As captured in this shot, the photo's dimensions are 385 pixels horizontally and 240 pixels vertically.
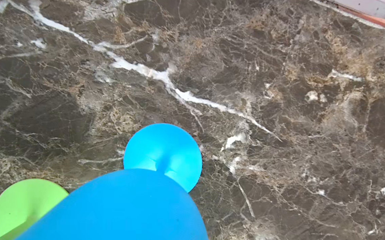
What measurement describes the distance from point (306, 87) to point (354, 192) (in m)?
0.14

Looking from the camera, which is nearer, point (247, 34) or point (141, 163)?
point (141, 163)

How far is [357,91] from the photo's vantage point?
0.879 feet

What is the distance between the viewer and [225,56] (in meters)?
0.25

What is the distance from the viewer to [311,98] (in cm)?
26.1

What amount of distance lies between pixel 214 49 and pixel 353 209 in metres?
0.26

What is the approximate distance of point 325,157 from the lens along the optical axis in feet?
0.86

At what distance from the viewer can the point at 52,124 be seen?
0.757 ft

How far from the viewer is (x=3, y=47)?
0.23m

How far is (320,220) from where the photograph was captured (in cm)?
26.1

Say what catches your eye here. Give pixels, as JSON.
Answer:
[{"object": "blue wine glass", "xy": [105, 236]}]

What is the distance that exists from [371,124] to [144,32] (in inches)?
11.40

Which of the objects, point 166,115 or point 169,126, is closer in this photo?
point 169,126

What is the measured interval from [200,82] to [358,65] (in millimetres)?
196

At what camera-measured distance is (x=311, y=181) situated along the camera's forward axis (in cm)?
26.0

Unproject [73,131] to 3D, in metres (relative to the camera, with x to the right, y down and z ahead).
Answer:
(-0.116, 0.011, 0.233)

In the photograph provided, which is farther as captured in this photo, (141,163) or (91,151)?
(91,151)

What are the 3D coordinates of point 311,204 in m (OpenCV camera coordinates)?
(0.146, 0.097, 0.260)
